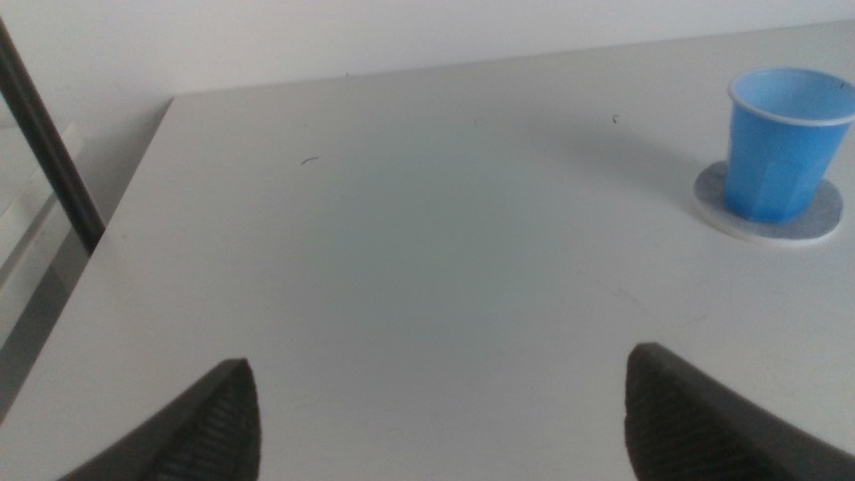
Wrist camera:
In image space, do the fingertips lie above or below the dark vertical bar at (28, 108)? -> The fingertips appear below the dark vertical bar at (28, 108) in the image.
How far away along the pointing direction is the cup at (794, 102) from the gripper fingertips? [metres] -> 0.280 metres along the approach axis.
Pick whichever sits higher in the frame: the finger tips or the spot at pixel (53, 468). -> The finger tips are higher in the frame.
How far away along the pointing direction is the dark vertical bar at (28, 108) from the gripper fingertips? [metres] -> 0.298 metres along the approach axis.
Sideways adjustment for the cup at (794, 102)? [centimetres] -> Should be 22.3 centimetres to the right.
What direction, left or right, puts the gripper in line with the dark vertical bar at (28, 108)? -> Left, no doubt.
